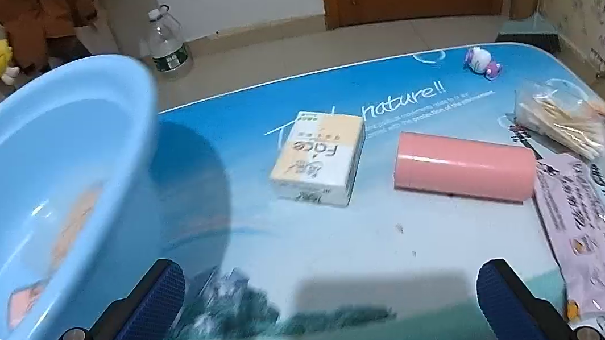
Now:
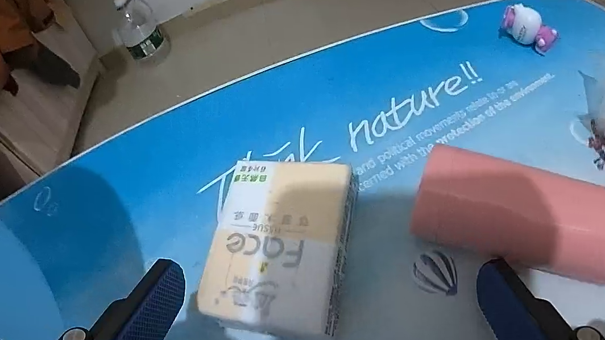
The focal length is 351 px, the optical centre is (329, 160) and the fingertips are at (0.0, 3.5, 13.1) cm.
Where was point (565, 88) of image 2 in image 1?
[502, 99]
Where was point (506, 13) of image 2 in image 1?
[467, 52]
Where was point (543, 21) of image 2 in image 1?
[492, 58]
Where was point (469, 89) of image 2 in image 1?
[437, 95]
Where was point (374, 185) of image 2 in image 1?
[374, 136]
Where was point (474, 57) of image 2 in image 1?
[444, 78]
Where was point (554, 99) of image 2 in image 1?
[492, 105]
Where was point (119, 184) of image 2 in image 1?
[200, 129]
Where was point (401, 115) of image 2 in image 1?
[393, 104]
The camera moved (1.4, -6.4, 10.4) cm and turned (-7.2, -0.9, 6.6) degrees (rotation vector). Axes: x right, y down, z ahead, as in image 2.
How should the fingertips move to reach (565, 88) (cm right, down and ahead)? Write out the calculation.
Same point in image 1: (502, 99)
Lens distortion: too large to triangulate
Estimated depth ≈ 15.8 cm
Right of the camera ≈ 12.9 cm
Down from the camera ≈ -4.0 cm
Offset = (right, down, depth) - fingertips = (12.9, -4.0, 15.8) - (0.0, 3.5, 13.1) = (12.9, -7.5, 2.7) cm
Would the fingertips close on that exact spot? no
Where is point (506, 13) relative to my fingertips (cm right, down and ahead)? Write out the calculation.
Same point in image 1: (467, 52)
Lens distortion: too large to triangulate
Estimated depth ≈ 17.4 cm
Right of the camera ≈ 10.4 cm
Down from the camera ≈ -8.7 cm
Offset = (right, down, depth) - fingertips = (10.4, -8.7, 17.4) - (0.0, 3.5, 13.1) = (10.4, -12.2, 4.3) cm
Would the fingertips close on that exact spot? no
